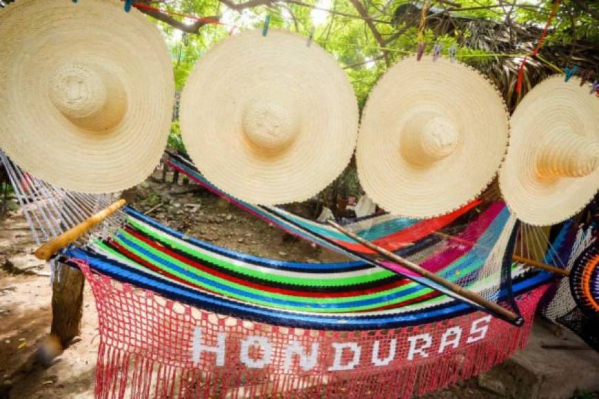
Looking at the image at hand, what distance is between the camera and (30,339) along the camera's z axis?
8.02ft

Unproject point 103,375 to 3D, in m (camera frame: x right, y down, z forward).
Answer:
(-1.02, 0.92, 1.58)

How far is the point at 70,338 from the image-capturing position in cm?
243

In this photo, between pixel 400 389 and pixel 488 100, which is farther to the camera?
pixel 400 389

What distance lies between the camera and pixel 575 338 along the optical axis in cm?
291

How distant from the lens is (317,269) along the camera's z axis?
2.31 m

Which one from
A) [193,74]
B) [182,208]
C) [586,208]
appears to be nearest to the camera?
[193,74]

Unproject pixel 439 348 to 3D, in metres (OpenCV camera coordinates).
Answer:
(0.84, 0.90, 1.82)

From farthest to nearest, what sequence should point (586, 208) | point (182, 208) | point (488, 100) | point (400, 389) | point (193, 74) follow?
1. point (182, 208)
2. point (586, 208)
3. point (400, 389)
4. point (488, 100)
5. point (193, 74)

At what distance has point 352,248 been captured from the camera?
7.57ft

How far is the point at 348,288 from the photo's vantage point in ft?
7.41

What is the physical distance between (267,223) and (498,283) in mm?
4070

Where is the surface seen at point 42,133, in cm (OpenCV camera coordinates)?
(-105, -27, 123)

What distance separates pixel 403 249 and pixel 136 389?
2288 millimetres

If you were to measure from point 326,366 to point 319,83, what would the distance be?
1.45m

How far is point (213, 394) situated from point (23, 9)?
2256 millimetres

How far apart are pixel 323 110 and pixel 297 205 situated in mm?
5012

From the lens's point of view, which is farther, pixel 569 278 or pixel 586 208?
pixel 586 208

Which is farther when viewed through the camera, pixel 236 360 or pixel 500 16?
pixel 500 16

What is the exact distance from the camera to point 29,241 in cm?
388

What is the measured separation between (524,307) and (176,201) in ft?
18.9

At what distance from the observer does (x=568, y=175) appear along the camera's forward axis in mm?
1617

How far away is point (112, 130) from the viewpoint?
1.27 meters
